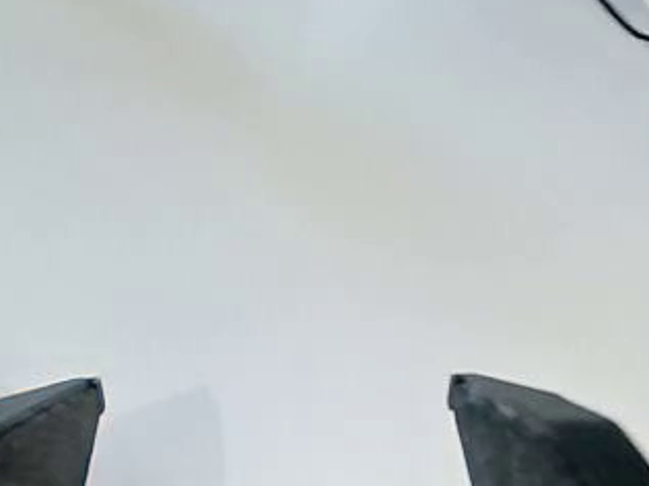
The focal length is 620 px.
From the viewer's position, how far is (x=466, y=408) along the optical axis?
93mm

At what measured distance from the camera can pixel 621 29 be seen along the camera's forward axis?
475 millimetres

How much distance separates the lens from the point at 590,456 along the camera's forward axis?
2.55 inches

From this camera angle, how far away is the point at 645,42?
19.26 inches

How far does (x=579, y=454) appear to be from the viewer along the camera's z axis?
0.065 m

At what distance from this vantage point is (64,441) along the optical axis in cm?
8.4
